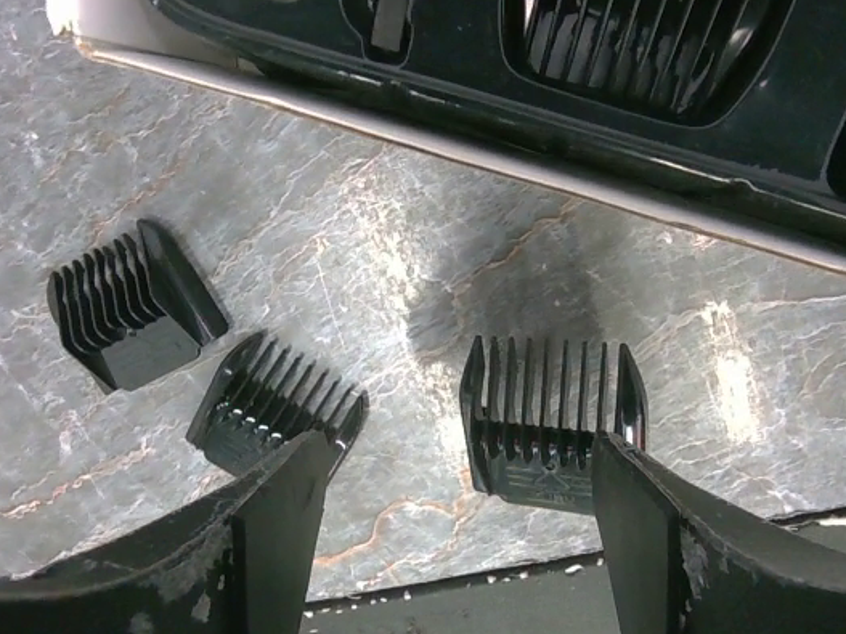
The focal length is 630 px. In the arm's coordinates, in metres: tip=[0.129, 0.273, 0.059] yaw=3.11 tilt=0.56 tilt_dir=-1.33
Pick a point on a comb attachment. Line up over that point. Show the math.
Comb attachment: at (536, 405)
Going straight down, the gripper lands at: (469, 421)
Error right in the image: about 0.016 m
Error up in the image: about -0.004 m
Image right, in the arm's axes = (cos(yaw), sin(yaw)) = (cos(3.11), sin(3.11)) = (-1.000, 0.032)
Image up, in the arm's axes = (-sin(yaw), cos(yaw)) = (-0.032, -1.000)
Move = error right * image right + error up * image up = 0.016 * (-1.000, 0.032) + (-0.004) * (-0.032, -1.000) = (-0.016, 0.005) m
New position = tip + move = (0.129, 0.273) + (-0.016, 0.005) = (0.113, 0.278) m
Distance to move = sqrt((-0.016)^2 + 0.005^2) = 0.017 m
Lined up before moving (within 0.02 m)? 0.017 < 0.02, so yes
